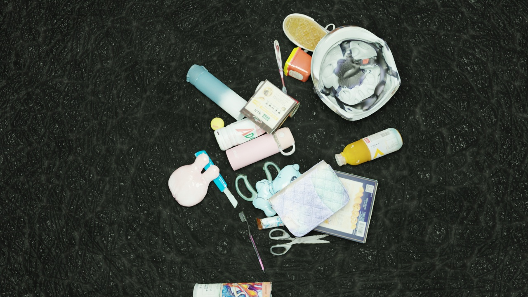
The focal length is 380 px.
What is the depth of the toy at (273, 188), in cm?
108.5
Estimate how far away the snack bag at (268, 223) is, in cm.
109.2
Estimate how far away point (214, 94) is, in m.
1.121
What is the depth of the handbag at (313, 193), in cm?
102.9
